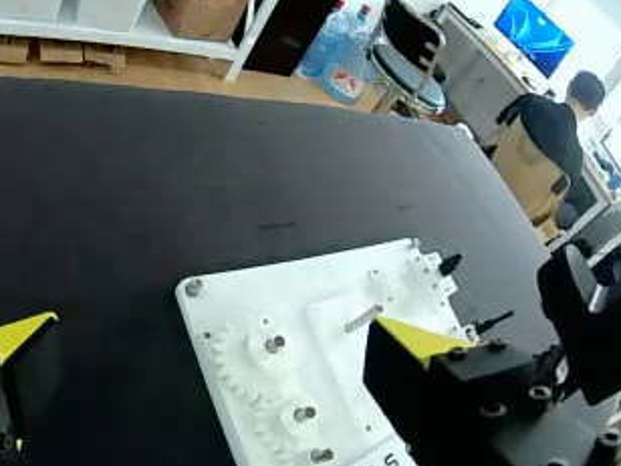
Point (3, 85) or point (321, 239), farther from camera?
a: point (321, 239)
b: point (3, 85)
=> a
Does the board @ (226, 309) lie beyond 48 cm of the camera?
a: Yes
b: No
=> b
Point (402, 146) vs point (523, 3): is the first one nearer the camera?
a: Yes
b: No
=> a
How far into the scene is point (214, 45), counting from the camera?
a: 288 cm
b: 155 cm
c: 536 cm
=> b
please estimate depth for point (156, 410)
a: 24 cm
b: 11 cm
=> a
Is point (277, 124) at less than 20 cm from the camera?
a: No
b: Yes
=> a
